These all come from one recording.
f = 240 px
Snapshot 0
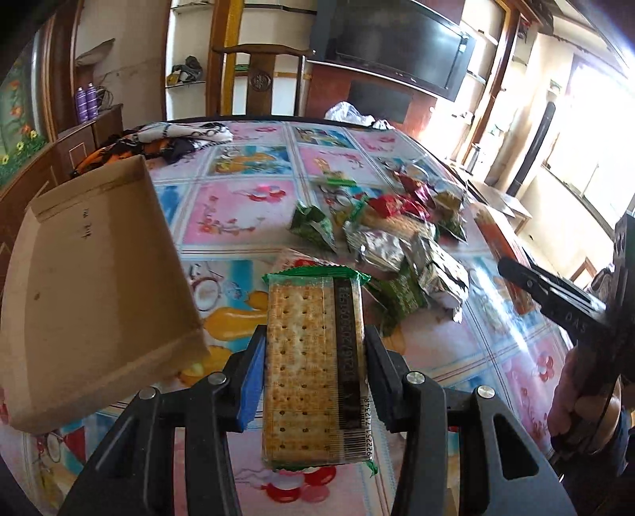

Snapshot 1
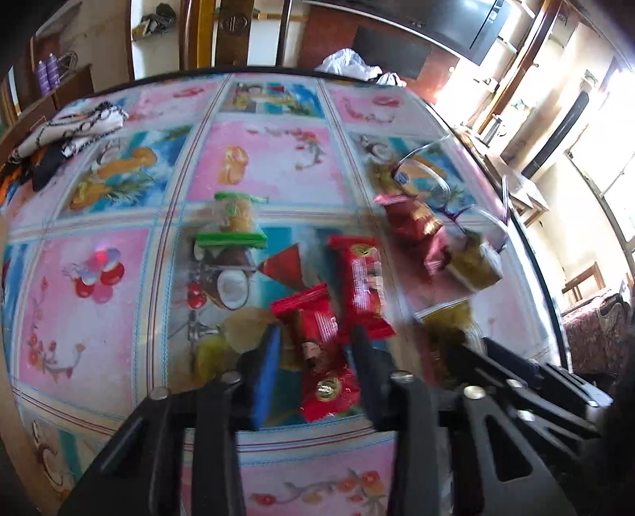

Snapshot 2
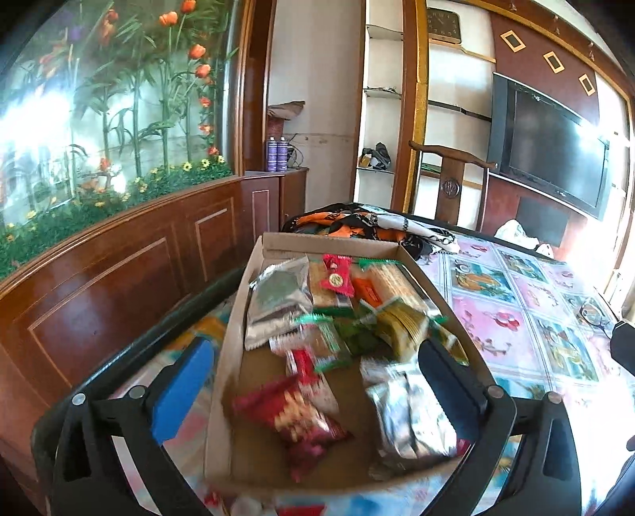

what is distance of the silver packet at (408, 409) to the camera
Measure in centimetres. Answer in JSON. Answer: {"value_cm": 12.3}
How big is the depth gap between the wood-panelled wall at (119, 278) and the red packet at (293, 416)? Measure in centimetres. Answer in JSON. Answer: {"value_cm": 54.3}
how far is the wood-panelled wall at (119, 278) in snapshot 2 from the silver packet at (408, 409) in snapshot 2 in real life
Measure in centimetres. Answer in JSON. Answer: {"value_cm": 94.7}
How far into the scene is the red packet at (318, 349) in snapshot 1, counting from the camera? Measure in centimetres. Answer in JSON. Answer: {"value_cm": 11.3}
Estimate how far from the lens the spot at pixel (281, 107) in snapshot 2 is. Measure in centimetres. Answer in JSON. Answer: {"value_cm": 139.2}
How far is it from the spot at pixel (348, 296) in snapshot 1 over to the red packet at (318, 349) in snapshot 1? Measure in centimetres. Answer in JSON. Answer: {"value_cm": 3.7}
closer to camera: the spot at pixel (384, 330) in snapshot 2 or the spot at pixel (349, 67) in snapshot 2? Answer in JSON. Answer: {"value": "spot at pixel (384, 330) in snapshot 2"}
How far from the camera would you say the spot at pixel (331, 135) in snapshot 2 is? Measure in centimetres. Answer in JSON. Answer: {"value_cm": 152.4}
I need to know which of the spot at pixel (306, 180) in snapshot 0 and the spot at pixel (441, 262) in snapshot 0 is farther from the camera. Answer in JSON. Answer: {"value": "spot at pixel (306, 180) in snapshot 0"}
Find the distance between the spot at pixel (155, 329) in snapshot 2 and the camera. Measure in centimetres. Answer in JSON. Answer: {"value_cm": 21.2}
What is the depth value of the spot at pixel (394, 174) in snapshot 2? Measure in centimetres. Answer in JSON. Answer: {"value_cm": 137.7}
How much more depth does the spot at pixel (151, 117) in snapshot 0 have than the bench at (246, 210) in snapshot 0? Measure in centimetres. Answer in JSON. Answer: {"value_cm": 82.4}
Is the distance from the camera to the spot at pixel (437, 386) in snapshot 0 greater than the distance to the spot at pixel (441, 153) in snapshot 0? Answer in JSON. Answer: {"value": false}
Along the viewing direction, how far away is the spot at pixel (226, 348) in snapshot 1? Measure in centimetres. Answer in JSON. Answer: {"value_cm": 11.8}
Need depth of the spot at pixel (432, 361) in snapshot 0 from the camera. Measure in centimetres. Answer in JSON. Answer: {"value_cm": 17.6}
